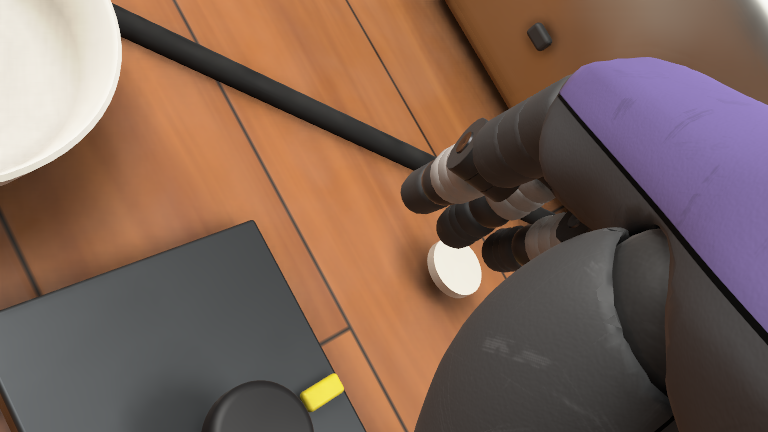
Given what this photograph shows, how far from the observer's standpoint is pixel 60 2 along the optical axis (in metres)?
0.30

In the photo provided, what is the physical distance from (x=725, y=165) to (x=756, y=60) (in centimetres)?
36.0

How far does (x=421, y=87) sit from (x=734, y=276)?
0.42 metres

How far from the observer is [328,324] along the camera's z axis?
13.69 inches

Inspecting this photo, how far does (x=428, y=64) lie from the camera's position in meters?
0.49

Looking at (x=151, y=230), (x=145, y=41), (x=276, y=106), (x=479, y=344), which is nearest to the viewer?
(x=479, y=344)

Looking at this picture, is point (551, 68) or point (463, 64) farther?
point (463, 64)

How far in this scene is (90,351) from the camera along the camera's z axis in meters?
0.26

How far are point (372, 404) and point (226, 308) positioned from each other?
94mm

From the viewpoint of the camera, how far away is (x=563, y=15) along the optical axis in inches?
17.77

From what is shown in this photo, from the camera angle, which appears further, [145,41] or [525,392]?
[145,41]

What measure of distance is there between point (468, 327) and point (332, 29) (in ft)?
1.25

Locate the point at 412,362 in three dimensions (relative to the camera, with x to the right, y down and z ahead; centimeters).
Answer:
(1.6, 8.1, 36.9)

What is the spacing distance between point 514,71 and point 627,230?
0.42 metres

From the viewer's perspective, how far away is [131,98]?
1.102 feet

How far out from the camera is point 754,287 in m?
0.06

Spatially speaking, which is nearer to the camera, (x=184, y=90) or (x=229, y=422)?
(x=229, y=422)

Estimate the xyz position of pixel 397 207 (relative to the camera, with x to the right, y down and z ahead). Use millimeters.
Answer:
(8, -5, 411)

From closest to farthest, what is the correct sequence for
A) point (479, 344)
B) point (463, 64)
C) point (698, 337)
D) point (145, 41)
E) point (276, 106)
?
1. point (698, 337)
2. point (479, 344)
3. point (145, 41)
4. point (276, 106)
5. point (463, 64)

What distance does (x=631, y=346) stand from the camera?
0.258 ft

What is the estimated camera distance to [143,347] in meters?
0.28

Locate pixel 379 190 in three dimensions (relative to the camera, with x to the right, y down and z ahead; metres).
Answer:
(-0.003, -0.016, 0.408)

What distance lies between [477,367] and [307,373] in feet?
0.78
